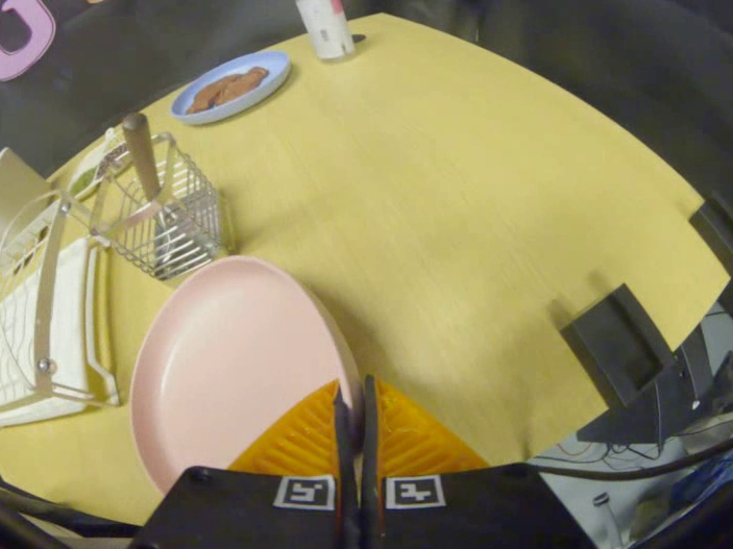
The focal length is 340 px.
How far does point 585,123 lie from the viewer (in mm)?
301

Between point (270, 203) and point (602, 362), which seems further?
point (270, 203)

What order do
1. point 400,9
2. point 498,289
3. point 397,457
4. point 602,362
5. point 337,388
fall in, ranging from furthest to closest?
point 400,9 → point 498,289 → point 602,362 → point 337,388 → point 397,457

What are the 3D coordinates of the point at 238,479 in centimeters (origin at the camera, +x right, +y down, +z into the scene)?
(-3.1, 5.9, 6.6)

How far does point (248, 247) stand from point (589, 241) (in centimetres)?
31.0

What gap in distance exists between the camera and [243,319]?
0.218 m

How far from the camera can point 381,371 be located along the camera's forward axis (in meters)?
0.236

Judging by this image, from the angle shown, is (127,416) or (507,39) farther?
(507,39)

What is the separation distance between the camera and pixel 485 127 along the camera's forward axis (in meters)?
0.323

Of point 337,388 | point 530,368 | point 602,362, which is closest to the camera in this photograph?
point 337,388

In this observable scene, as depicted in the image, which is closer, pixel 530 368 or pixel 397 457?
pixel 397 457

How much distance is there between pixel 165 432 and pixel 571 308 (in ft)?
1.074

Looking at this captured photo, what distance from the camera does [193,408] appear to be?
0.206 meters

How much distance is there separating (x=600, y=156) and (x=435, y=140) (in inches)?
7.29

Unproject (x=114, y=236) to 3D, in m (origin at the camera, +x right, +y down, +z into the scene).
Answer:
(-0.195, -0.030, 0.211)

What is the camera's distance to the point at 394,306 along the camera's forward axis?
0.845 ft

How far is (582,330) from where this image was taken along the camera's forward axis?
0.193 meters

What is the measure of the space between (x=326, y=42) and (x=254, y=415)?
20.68 inches

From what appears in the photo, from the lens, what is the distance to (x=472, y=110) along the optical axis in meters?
0.337

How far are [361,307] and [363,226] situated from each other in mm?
85

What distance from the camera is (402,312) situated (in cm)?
25.5

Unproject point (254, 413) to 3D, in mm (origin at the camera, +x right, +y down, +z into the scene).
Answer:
(-67, 98, 185)

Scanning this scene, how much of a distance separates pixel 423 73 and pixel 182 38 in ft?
1.980
